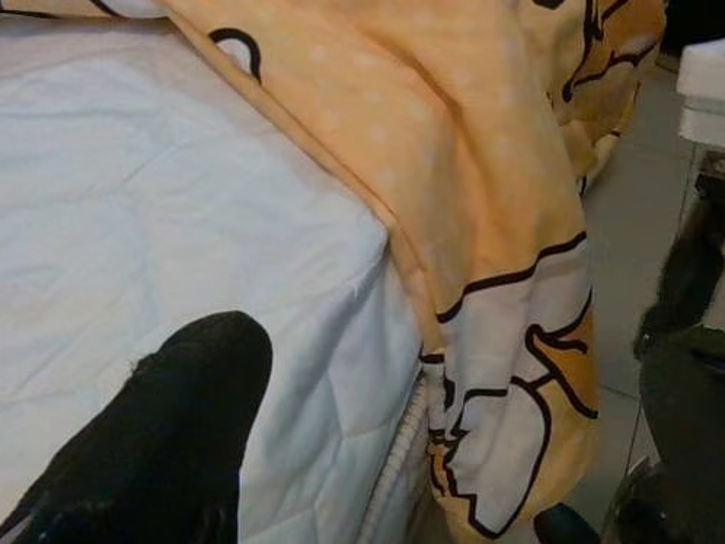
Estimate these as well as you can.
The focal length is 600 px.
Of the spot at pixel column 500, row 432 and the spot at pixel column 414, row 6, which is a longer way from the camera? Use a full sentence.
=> Of the pair the spot at pixel column 500, row 432 and the spot at pixel column 414, row 6, the one farther out is the spot at pixel column 500, row 432.
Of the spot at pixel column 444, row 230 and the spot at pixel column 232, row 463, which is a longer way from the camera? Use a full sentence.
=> Of the pair the spot at pixel column 444, row 230 and the spot at pixel column 232, row 463, the one farther out is the spot at pixel column 444, row 230.
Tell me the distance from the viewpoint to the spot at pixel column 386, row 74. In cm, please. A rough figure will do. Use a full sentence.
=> The range from the camera to the spot at pixel column 386, row 74 is 33 cm.
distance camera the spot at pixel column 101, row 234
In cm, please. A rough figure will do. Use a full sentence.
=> The image puts the spot at pixel column 101, row 234 at a depth of 30 cm.
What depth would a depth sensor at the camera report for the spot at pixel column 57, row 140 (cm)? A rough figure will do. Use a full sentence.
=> In this image, the depth of the spot at pixel column 57, row 140 is roughly 33 cm.
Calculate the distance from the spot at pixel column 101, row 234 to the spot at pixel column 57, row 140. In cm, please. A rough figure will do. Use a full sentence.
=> The distance from the spot at pixel column 101, row 234 to the spot at pixel column 57, row 140 is 7 cm.
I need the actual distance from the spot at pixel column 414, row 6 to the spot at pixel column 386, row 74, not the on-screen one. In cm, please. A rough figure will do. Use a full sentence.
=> The segment joining the spot at pixel column 414, row 6 and the spot at pixel column 386, row 74 has a length of 5 cm.
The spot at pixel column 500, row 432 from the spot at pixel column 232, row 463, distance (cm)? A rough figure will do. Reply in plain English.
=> Straight-line distance, the spot at pixel column 500, row 432 to the spot at pixel column 232, row 463: 33 cm.
